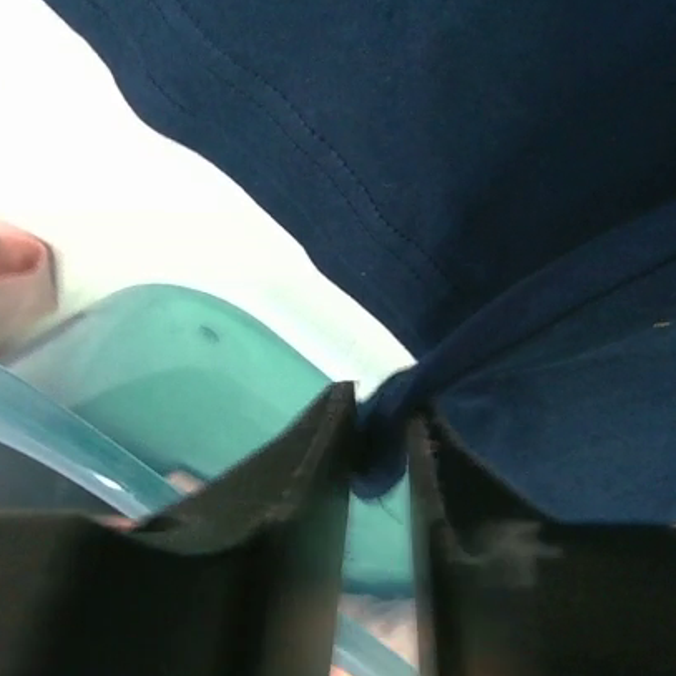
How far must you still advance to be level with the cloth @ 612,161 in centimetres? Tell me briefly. The axial distance from the jaws to the cloth @ 612,161 is 3.3 centimetres.
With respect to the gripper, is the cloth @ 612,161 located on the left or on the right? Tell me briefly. Relative to the gripper, the cloth @ 612,161 is on the right.
